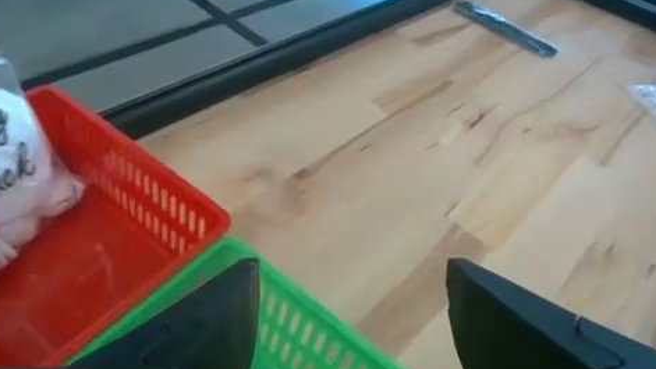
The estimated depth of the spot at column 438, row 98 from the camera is 40.5 cm.
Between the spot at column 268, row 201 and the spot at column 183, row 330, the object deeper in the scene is the spot at column 268, row 201.
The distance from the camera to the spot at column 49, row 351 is 20.8 cm.
